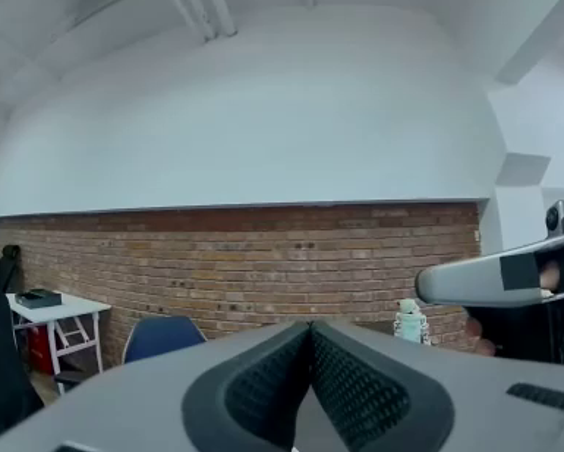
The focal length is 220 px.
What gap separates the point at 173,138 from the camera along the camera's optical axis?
4.668 ft

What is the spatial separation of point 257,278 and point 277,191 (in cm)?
55.1

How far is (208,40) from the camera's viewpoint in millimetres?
1503

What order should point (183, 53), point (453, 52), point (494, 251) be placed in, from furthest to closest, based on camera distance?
point (183, 53) → point (453, 52) → point (494, 251)

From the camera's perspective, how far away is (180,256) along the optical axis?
4.880 feet

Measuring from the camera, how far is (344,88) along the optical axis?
1.264 metres

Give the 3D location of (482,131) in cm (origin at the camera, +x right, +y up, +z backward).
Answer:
(126.2, 59.0, -100.6)

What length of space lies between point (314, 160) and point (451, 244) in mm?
1039

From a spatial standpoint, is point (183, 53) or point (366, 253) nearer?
point (366, 253)

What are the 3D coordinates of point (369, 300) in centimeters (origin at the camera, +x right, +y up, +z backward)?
(52.3, -45.6, -125.4)

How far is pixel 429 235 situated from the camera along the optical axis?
1227 mm

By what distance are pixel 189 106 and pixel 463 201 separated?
1.984m

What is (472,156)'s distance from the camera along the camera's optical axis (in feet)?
3.555

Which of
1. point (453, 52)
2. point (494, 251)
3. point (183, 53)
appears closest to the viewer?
point (494, 251)

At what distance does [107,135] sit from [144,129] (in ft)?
1.397

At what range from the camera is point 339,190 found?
3.967 feet

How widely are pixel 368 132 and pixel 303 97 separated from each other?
1.570 ft

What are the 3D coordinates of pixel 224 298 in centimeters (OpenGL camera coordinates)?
(-37.1, -46.7, -140.3)

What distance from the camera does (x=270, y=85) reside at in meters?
1.349

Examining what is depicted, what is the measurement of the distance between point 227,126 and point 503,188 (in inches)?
71.18

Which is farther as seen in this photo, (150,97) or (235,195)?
(150,97)

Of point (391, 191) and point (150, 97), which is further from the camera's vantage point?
point (150, 97)

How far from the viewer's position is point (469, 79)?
1069 millimetres
